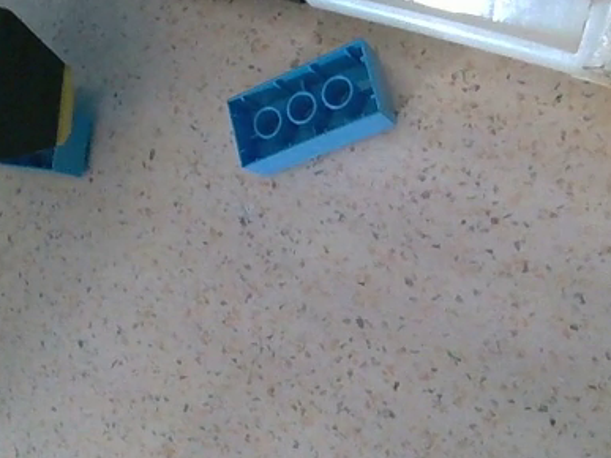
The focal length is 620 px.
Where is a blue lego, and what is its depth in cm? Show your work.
Location: (330, 103)
Edge pixels: (236, 137), (383, 80)
Size in the image = sqrt((383 - 236)**2 + (137 - 80)**2) = 158 px
Real size ~ 6.5 cm
Depth = focal length * real size / size in the image = 620 * 6.5 / 158 = 25.5 cm
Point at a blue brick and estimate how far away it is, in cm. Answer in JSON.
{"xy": [68, 158], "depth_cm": 31.2}
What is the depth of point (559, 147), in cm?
22.7
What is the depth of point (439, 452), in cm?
24.1
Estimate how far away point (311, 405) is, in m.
0.265
